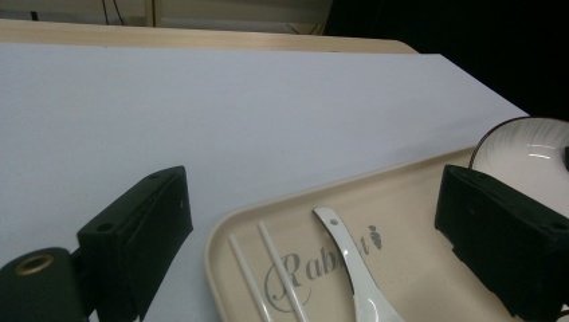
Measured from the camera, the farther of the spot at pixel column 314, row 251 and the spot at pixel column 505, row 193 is the spot at pixel column 314, row 251.
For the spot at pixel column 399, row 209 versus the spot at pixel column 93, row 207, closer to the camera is the spot at pixel column 93, row 207.
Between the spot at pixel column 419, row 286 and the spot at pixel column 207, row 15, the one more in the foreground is the spot at pixel column 419, row 286.
